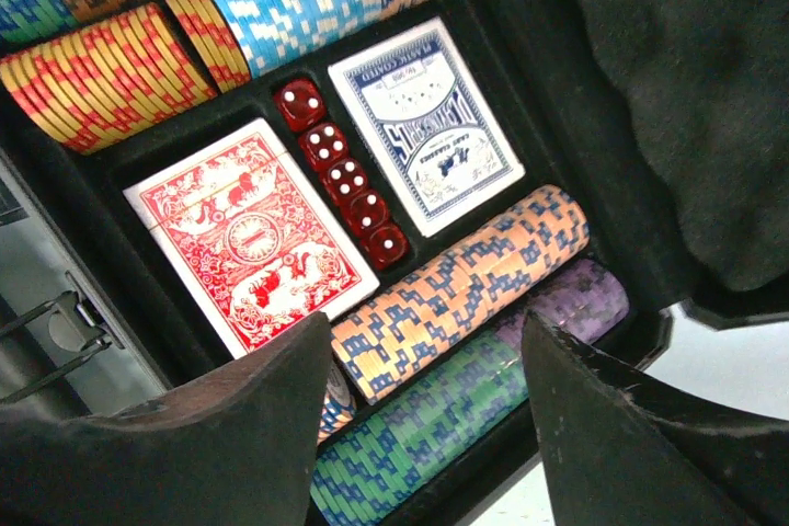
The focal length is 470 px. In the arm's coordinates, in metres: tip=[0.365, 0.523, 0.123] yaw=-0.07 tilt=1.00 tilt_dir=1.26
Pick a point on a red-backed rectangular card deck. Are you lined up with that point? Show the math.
Red-backed rectangular card deck: at (250, 236)
Spot straight below the gripper: (378, 313)
Error right in the picture ≈ -0.053 m
Error up in the picture ≈ 0.033 m
Picture right, in the arm's axes = (cos(yaw), sin(yaw)) = (cos(-0.07), sin(-0.07)) = (0.998, -0.070)
Picture up, in the arm's axes = (-sin(yaw), cos(yaw)) = (0.070, 0.998)
Move = error right * picture right + error up * picture up = -0.053 * (0.998, -0.070) + 0.033 * (0.070, 0.998) = (-0.051, 0.037) m
New position = tip + move = (0.365, 0.523) + (-0.051, 0.037) = (0.314, 0.560) m
Distance to move = sqrt((-0.051)^2 + 0.037^2) = 0.063 m
Lined up (within 0.02 m)? 0.063 >= 0.02, so no
